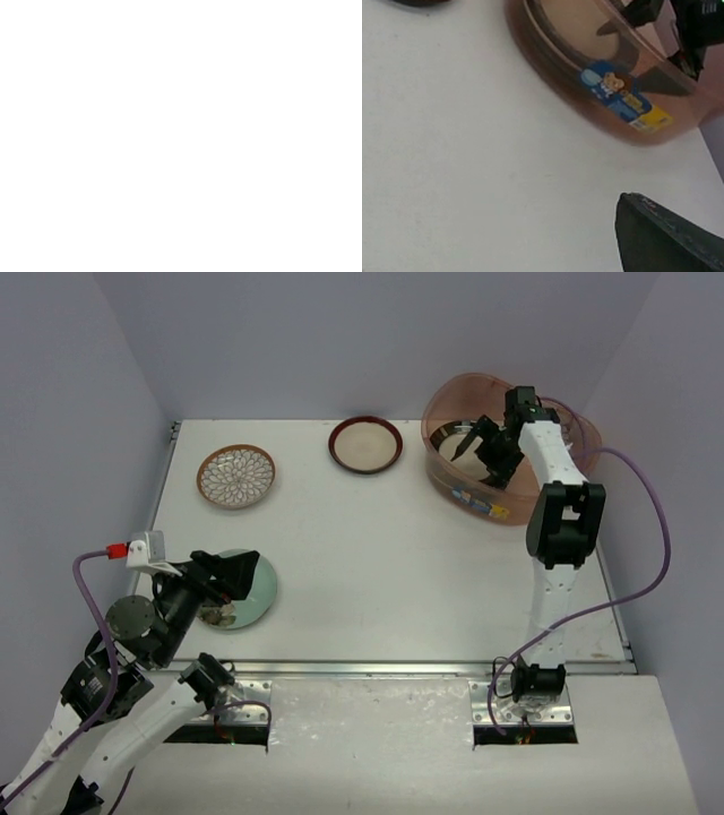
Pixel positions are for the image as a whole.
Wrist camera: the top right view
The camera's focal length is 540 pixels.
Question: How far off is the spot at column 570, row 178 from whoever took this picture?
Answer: about 26.4 inches

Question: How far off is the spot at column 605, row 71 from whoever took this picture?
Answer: about 26.8 inches

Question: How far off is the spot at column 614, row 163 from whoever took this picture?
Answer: about 29.3 inches

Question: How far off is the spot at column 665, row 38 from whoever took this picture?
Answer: about 32.3 inches

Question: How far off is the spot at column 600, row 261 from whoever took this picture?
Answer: about 24.8 inches

